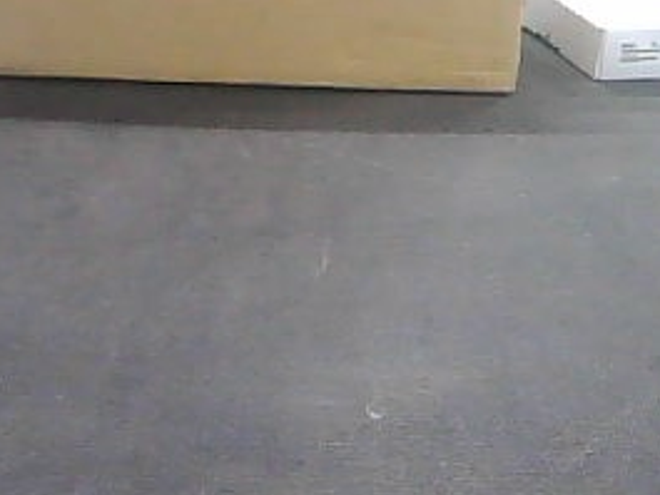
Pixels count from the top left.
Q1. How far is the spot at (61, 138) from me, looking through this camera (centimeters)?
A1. 89.1 cm

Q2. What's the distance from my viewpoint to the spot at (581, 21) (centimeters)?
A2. 111.2 cm

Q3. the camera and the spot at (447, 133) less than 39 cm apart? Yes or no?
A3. no

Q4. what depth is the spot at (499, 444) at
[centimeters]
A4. 48.7 cm

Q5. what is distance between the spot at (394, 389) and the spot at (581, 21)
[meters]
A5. 0.669 m

